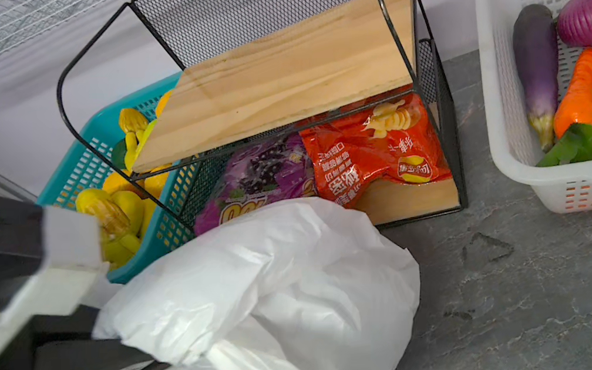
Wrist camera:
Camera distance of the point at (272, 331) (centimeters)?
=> About 24.0 cm.
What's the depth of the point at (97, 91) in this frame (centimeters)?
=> About 75.7 cm.
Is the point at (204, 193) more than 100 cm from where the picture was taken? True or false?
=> False.
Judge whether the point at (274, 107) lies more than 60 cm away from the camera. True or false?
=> False.
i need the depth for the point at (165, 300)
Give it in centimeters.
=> About 24.1 cm.
